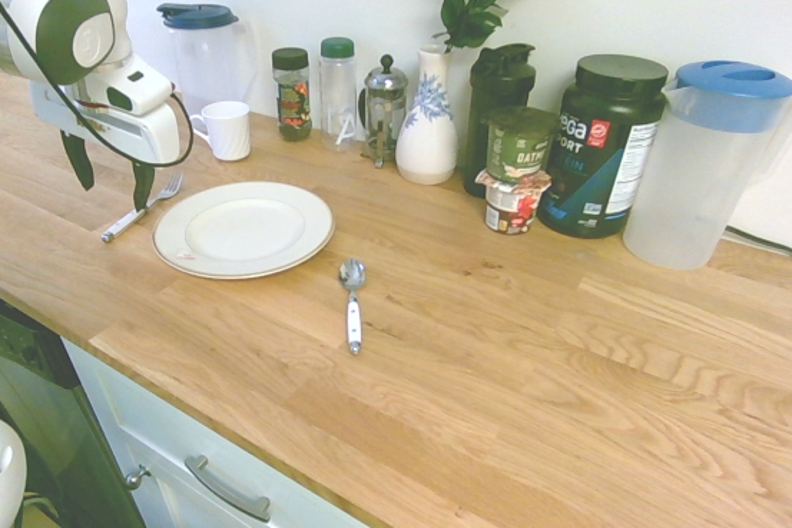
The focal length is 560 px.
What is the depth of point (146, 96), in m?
0.640
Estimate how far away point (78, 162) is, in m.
0.768
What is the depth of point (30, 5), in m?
0.499
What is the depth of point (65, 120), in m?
0.715
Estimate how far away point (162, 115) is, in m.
0.670
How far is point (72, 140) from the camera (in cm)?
74.4
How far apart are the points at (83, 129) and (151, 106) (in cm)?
12.4
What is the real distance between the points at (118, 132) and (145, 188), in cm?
9.0
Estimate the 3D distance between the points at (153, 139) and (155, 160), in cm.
3.4
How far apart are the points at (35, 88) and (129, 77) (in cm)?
14.9
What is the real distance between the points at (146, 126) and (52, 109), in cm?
15.2
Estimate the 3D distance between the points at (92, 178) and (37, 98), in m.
0.126
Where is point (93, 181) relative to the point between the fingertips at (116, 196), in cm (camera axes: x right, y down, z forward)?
-3.4, -2.3, 0.3
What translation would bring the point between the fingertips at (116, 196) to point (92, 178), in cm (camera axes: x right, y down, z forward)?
-3.4, -2.6, -0.2
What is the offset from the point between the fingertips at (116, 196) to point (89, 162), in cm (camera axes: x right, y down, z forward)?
-2.9, -4.4, -2.1
